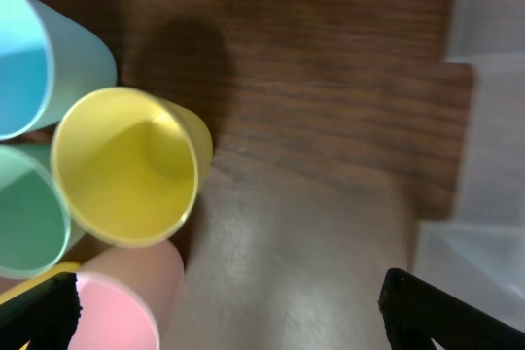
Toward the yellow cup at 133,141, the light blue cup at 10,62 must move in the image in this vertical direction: down.
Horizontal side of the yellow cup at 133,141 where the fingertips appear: right
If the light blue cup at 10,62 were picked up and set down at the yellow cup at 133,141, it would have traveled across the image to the right.
